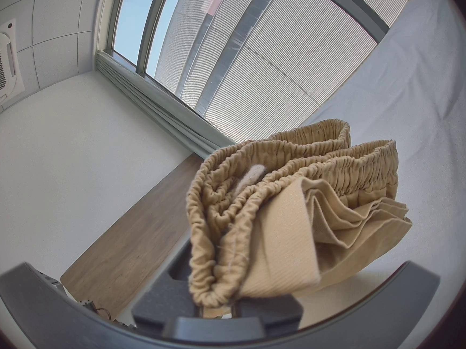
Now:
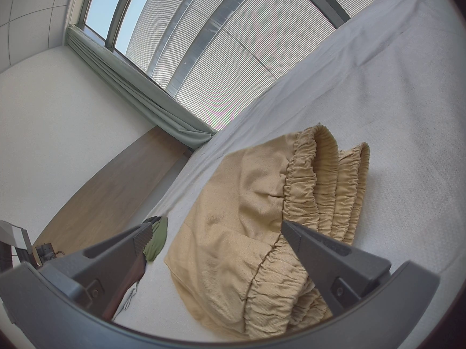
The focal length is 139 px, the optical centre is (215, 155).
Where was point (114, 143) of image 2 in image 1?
[151, 172]
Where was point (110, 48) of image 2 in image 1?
[141, 73]
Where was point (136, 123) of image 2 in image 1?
[173, 150]
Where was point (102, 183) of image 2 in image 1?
[139, 216]
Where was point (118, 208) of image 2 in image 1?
[157, 242]
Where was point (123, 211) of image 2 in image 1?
[162, 246]
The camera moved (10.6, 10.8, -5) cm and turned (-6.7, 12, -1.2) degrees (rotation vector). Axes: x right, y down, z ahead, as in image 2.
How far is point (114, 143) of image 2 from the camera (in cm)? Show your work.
Match in image 1: (151, 172)
Lens distortion: too large to triangulate
Depth by eye ≈ 99.7 cm
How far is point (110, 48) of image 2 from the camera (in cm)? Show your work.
Match in image 1: (141, 73)
Lens distortion: too large to triangulate
Depth by eye ≈ 109.6 cm
